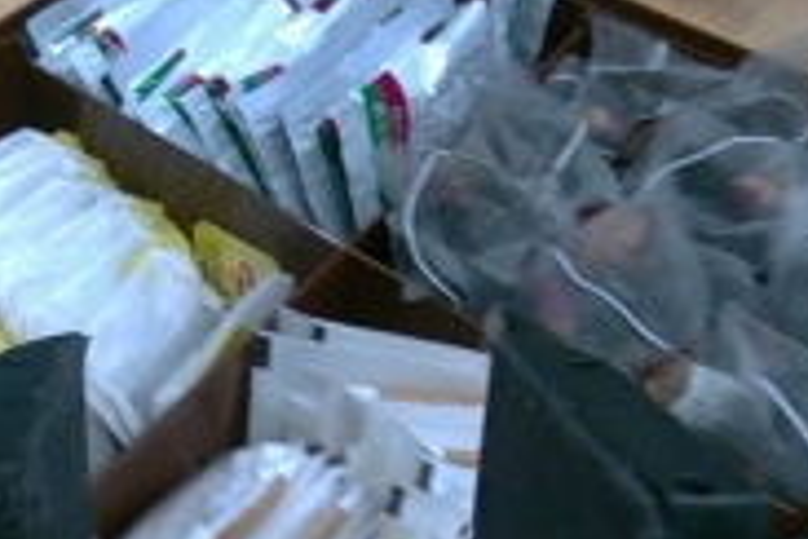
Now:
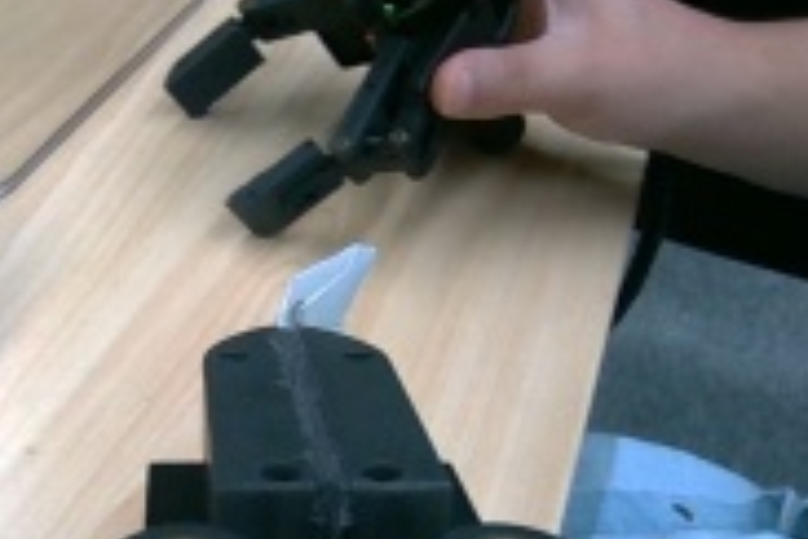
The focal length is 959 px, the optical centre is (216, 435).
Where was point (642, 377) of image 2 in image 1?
out of view
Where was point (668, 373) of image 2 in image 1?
out of view
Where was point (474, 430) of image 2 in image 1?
out of view
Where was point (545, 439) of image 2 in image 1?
out of view
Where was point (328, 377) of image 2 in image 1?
moved
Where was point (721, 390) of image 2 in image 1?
out of view
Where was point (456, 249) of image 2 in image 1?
out of view
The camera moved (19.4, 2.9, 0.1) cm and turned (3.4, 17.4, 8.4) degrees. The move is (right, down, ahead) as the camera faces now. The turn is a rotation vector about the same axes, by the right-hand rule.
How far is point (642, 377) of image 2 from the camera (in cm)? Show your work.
Match in image 1: out of view, so can't triangulate
Estimated depth ≈ 126.7 cm
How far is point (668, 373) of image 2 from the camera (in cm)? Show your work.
Match in image 1: out of view, so can't triangulate
Estimated depth ≈ 127.9 cm
